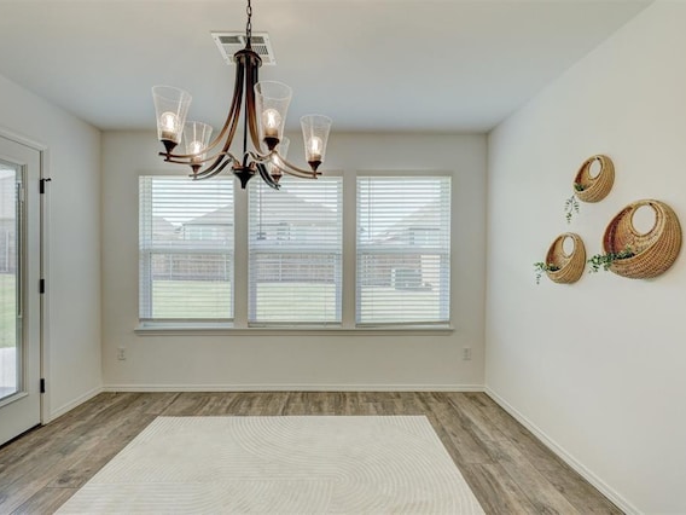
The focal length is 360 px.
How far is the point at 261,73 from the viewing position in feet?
8.14

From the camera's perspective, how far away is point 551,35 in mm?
2115

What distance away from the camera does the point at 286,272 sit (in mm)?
3729

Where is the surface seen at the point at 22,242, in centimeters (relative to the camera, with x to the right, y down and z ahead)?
(-243, -11, 272)

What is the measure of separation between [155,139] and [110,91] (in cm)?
89

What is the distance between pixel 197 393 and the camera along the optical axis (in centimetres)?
363

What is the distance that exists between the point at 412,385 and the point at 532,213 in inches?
79.1

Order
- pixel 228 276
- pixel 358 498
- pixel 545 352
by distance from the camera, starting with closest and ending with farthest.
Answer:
pixel 358 498, pixel 545 352, pixel 228 276

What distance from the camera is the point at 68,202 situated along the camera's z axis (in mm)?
3184

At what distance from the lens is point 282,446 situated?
2.60 metres

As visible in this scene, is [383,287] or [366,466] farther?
[383,287]

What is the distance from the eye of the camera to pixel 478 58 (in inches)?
92.1

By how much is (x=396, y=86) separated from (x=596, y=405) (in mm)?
2479

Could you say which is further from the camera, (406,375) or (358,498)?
(406,375)

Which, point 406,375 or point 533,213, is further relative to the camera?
point 406,375

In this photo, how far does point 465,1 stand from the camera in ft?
6.02

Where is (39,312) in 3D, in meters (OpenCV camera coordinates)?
(-2.42, 0.44, 2.86)

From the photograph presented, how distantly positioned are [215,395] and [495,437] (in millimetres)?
2537

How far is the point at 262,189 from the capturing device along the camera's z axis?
371 centimetres

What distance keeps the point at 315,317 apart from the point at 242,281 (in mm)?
836

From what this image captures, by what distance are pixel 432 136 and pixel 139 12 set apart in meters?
2.71

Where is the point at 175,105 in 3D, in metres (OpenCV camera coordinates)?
(-0.74, -0.67, 1.60)

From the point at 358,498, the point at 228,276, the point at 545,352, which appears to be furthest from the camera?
the point at 228,276
